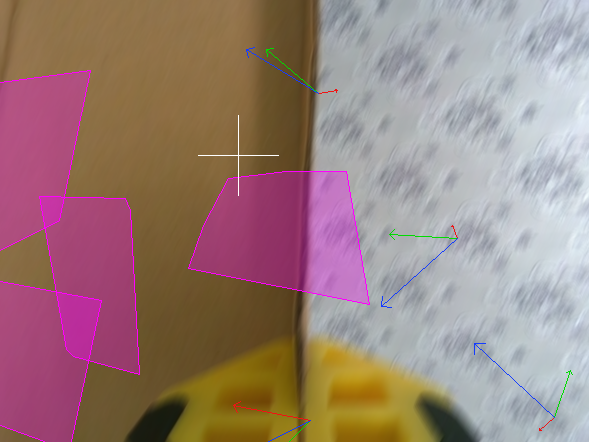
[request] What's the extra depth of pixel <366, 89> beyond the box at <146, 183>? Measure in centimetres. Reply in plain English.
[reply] From the viewpoint, pixel <366, 89> is farther than the box at <146, 183> by approximately 23.1 cm.
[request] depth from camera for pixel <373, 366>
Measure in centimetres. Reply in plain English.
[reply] In camera coordinates, pixel <373, 366> has a depth of 7.4 cm.
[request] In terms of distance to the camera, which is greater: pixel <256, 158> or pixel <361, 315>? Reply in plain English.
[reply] For pixel <256, 158> versus pixel <361, 315>, the deeper object is pixel <361, 315>.
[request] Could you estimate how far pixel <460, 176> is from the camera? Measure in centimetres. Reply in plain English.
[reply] The distance between the lens and pixel <460, 176> is 35.0 cm.
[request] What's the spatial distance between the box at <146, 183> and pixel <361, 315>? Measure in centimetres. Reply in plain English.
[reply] The box at <146, 183> and pixel <361, 315> are 32.6 cm apart.
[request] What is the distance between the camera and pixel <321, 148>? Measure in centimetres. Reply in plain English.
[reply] The photo places pixel <321, 148> at a depth of 40.4 cm.
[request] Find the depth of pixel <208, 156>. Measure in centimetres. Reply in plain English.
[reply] The camera is separated from pixel <208, 156> by 13.9 cm.
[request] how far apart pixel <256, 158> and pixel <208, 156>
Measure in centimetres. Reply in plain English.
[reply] The 3D distance between pixel <256, 158> and pixel <208, 156> comes to 2.0 cm.
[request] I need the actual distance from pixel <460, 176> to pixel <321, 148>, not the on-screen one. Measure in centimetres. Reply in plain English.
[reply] The vector from pixel <460, 176> to pixel <321, 148> has a length of 14.7 cm.
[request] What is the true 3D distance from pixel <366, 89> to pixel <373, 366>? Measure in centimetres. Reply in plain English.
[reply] As the crow flies, pixel <366, 89> to pixel <373, 366> is 34.9 cm.
